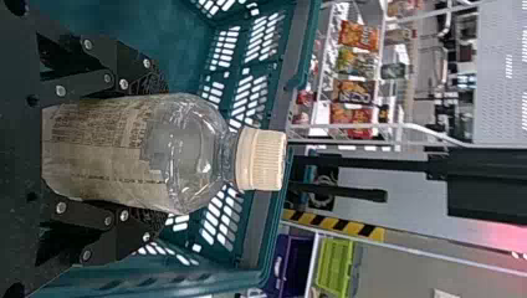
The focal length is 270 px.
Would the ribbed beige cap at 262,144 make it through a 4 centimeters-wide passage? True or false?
true
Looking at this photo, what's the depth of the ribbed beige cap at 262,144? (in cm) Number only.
13.9
